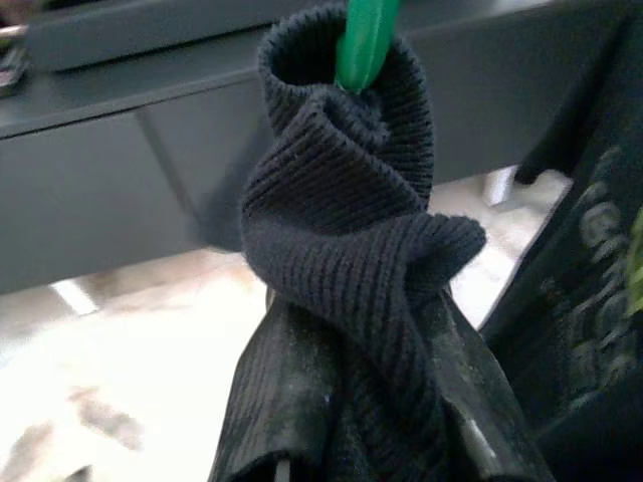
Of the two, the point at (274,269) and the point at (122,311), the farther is the point at (122,311).
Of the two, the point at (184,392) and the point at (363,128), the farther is the point at (184,392).
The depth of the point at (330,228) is 7 cm.
